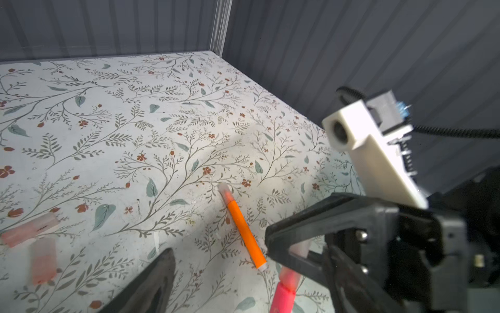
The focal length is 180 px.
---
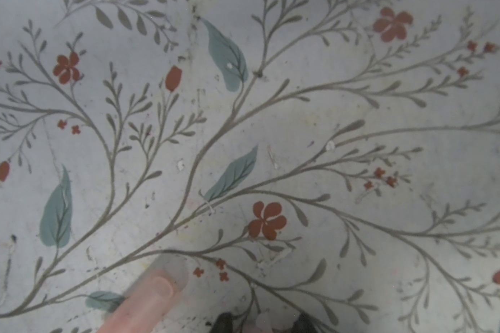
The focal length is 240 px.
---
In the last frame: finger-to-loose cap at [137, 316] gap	5.1 centimetres
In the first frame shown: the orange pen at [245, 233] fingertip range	16.9 centimetres
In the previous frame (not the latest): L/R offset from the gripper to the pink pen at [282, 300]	right 2.5 centimetres
